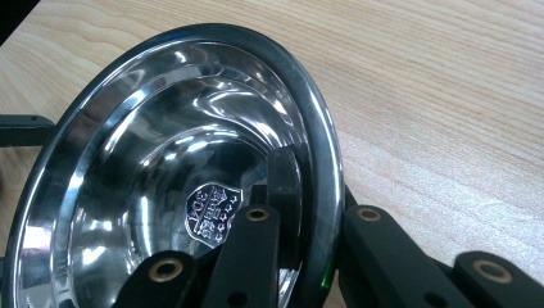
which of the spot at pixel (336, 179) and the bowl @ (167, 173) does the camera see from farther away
The bowl @ (167, 173)
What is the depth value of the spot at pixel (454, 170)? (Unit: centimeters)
11 centimeters
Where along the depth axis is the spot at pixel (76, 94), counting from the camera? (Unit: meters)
0.21 meters
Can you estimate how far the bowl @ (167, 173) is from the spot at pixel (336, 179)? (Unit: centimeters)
9 centimeters
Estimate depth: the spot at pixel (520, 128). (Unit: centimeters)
10 centimeters
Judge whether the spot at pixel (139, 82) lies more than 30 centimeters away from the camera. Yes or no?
No
